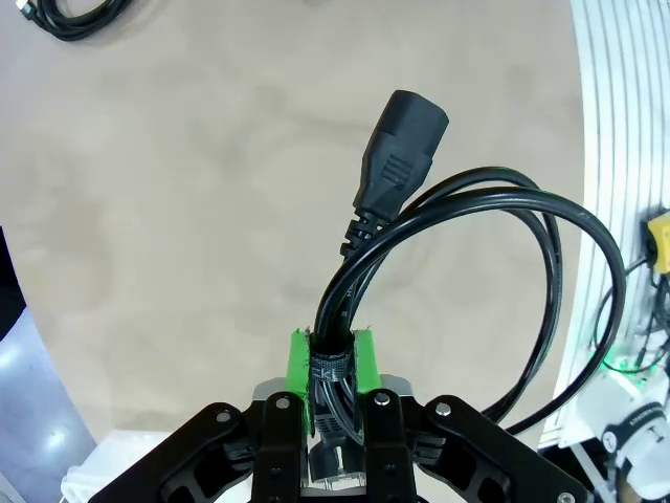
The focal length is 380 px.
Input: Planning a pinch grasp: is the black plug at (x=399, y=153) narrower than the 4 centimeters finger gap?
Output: yes
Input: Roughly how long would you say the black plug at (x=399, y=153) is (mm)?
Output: About 53 millimeters.
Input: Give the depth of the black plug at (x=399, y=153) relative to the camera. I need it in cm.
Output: That's 12.0 centimeters.
